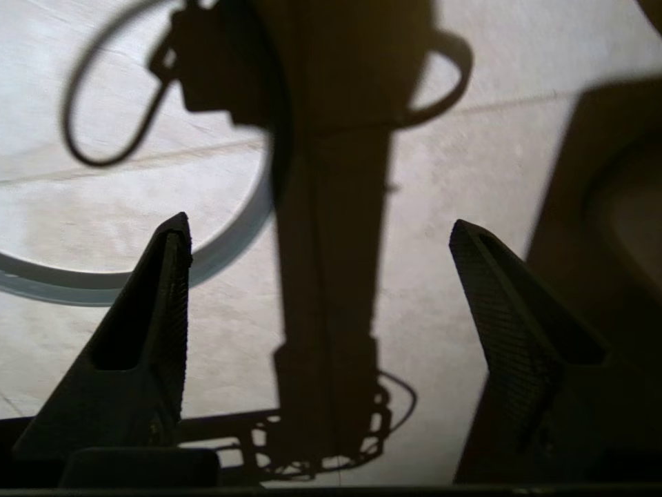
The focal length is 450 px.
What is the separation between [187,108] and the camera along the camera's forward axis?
248 millimetres

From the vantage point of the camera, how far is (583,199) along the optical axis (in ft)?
1.190

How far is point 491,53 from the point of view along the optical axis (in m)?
0.269

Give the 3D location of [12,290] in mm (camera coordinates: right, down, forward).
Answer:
(-227, 30, 295)

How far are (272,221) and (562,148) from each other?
21.1 centimetres

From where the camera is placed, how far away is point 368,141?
288 mm

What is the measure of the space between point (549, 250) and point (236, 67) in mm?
300

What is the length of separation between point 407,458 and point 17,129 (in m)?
0.603

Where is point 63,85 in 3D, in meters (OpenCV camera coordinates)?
(-0.143, -0.087, 0.224)

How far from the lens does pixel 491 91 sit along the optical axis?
28.5 centimetres

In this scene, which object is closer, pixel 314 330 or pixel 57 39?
pixel 57 39

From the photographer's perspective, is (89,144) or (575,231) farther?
(575,231)

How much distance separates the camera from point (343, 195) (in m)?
0.311

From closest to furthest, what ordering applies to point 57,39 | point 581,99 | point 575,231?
point 57,39, point 581,99, point 575,231

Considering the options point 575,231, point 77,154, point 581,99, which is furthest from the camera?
point 575,231

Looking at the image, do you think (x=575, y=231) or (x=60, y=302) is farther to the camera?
(x=575, y=231)

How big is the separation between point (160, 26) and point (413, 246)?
23.3 cm

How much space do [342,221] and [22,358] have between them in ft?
0.956

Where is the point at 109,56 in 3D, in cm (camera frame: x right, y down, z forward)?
(-11.6, -10.0, 22.1)

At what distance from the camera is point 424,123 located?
11.39 inches

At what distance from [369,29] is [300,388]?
34.2 cm

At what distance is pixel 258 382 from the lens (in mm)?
435

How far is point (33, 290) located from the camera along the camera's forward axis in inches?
11.84
